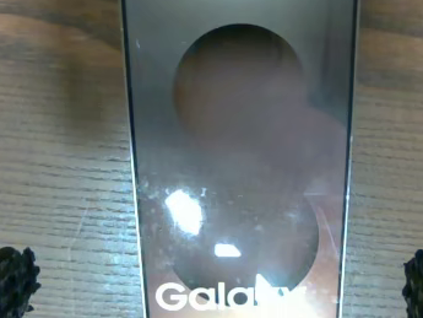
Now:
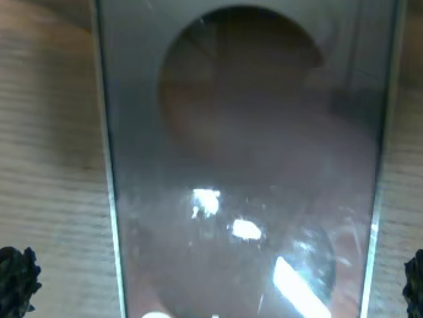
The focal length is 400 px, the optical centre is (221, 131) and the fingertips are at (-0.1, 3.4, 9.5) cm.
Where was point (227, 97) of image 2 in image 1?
[228, 96]
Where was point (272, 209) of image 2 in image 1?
[266, 186]
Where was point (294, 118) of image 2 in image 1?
[282, 112]
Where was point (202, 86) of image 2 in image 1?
[208, 88]
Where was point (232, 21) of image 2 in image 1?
[230, 36]
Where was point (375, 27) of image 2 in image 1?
[340, 38]
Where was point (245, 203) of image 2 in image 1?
[243, 182]
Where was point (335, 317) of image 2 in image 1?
[320, 275]
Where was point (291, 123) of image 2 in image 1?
[279, 116]
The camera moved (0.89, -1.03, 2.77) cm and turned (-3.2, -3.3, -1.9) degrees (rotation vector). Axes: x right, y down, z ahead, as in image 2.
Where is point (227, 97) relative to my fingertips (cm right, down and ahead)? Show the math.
In image 1: (228, 96)
Lens distortion: small
Corrected for the turn = (228, 96) rotated by (3.2, 3.3, 1.9) degrees = (253, 74)
Parallax in x = 253 - 227 = 26 px
Pixels from centre = 253 - 221 = 32 px
Depth = (focal length * move right - pixels from centre * move ahead) / parallax = (400 * 0.89 - 32 * 2.77) / 26 = (356 - 88.64) / 26 = 267.36 / 26 = 10.3 cm
Right of the camera = (x - centre x) * depth / focal length = (227 - 221) * 10.3 / 400 = 0.2 cm
Down from the camera = (y - centre y) * depth / focal length = (97 - 131) * 10.3 / 400 = -0.9 cm
Offset = (right, down, depth) - fingertips = (0.2, -0.9, 10.3) - (-0.1, 3.4, 9.5) = (0.3, -4.3, 0.8) cm
Would closing now pinch that exact spot? no
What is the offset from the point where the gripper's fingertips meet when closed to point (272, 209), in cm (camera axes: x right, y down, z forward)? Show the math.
In image 1: (266, 186)
Lens distortion: small
Corrected for the turn = (266, 186) rotated by (3.2, 3.3, 1.9) degrees = (288, 166)
Parallax in y = 166 - 209 = -43 px
Pixels from centre = 166 - 131 = 35 px
Depth = (focal length * move down - pixels from centre * move ahead) / parallax = (400 * (-1.03) - 35 * 2.77) / (-43) = (-412 - 96.95) / (-43) = -508.95 / (-43) = 11.8 cm
Right of the camera = (x - centre x) * depth / focal length = (272 - 221) * 11.8 / 400 = 1.5 cm
Down from the camera = (y - centre y) * depth / focal length = (209 - 131) * 11.8 / 400 = 2.3 cm
Offset = (right, down, depth) - fingertips = (1.5, 2.3, 11.8) - (-0.1, 3.4, 9.5) = (1.6, -1.1, 2.3) cm
Would closing now pinch that exact spot? no
